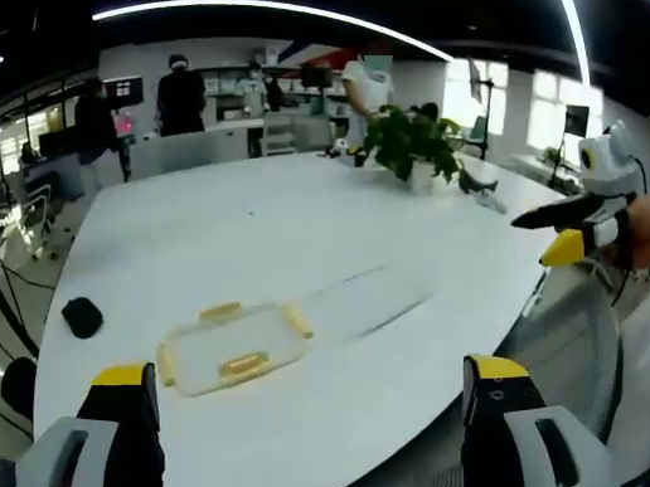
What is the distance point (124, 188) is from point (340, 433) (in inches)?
44.12

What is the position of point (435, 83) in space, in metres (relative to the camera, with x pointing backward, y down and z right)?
(-4.840, -3.543, 2.522)

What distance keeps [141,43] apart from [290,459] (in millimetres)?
5480

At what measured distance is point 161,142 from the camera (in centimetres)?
95.2

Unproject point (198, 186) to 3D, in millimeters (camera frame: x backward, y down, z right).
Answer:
(-836, -196, -435)

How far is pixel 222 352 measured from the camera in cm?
30.2

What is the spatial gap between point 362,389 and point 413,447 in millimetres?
98

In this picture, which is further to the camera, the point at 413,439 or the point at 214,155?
the point at 214,155

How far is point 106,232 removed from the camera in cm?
53.5

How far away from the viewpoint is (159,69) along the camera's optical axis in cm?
324.2

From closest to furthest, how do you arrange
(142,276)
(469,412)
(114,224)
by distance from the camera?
(469,412) < (142,276) < (114,224)

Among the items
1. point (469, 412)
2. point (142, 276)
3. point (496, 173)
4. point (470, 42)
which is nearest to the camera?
point (469, 412)

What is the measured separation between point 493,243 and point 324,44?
5.748 m

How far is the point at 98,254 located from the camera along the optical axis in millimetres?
449

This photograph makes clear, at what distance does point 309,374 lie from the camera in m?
0.291

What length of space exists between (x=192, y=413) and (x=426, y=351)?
30.2cm

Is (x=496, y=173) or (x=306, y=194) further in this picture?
(x=496, y=173)

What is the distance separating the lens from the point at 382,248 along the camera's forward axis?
550 millimetres

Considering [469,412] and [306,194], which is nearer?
[469,412]

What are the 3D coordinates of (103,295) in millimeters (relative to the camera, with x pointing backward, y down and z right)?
(-350, 95, -393)

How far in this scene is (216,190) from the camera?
0.800 m

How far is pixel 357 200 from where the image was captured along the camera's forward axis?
777 mm

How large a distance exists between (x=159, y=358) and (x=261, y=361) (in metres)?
0.143
